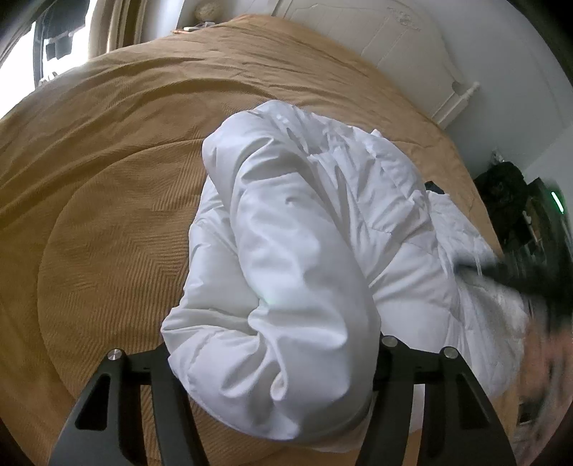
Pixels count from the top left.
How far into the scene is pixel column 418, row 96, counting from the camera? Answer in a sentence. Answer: The distance between the lens and pixel column 418, row 96 is 107.9 centimetres.
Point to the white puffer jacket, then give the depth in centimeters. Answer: column 304, row 222, 9.4 centimetres
